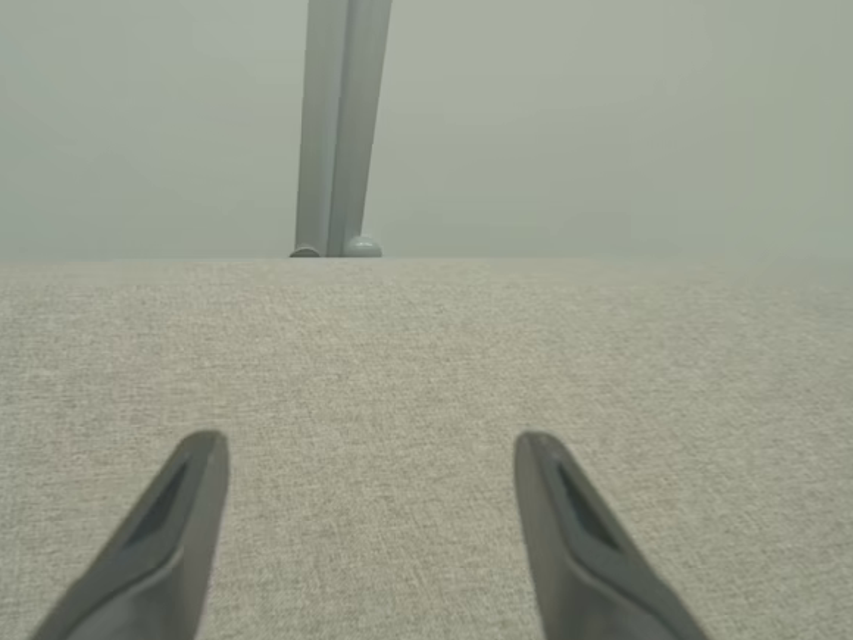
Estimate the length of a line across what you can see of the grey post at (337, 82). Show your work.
True span ≈ 6.6 cm
Edges: (303, 80), (379, 85)
Span in the image = √((379 − 303)² + (85 − 80)²) = 76 px
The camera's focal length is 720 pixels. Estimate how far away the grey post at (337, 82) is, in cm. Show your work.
Depth = focal length × true span / span in the image = 720 × 6.6 / 76 = 62.5 cm
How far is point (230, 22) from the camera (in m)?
0.554
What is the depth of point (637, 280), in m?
0.368
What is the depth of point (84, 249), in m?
0.648
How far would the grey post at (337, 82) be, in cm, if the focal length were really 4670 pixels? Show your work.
Depth = focal length × true span / span in the image = 4670 × 6.6 / 76 = 405.6 cm
